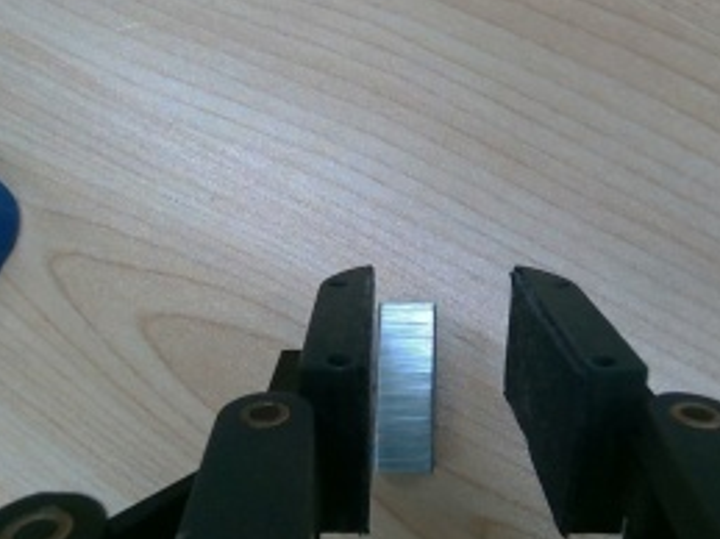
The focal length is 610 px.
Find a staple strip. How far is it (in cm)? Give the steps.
Position in the image: (404, 387)
Opposite edges: (404, 304), (404, 470)
Span in the image = 470 - 304 = 166 px
True span ~ 3.5 cm
Depth = focal length * true span / span in the image = 610 * 3.5 / 166 = 12.9 cm
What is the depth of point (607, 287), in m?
0.137
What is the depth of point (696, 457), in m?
0.061
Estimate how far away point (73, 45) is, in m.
0.156
